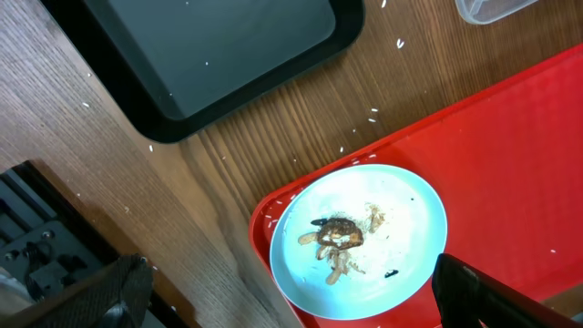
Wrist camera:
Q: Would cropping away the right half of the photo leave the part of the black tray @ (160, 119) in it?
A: yes
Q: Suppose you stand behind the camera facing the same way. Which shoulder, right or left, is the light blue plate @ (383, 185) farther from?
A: left
